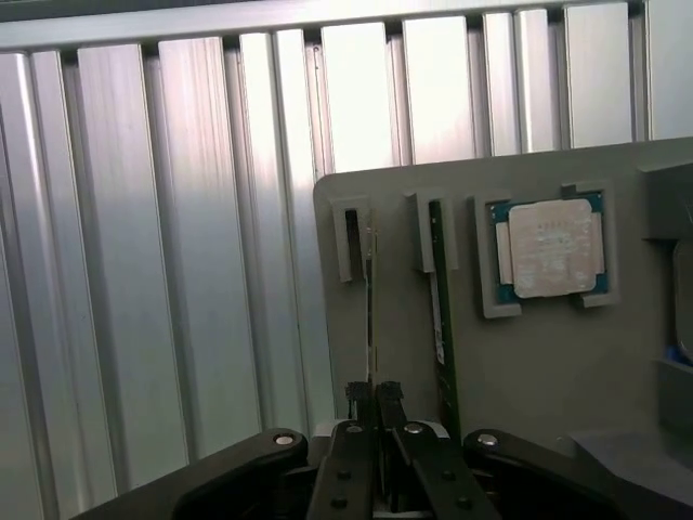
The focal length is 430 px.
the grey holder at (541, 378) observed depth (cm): 21.0
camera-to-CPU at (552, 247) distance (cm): 19.2
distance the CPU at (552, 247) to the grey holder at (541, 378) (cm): 6.7
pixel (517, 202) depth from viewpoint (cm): 20.2
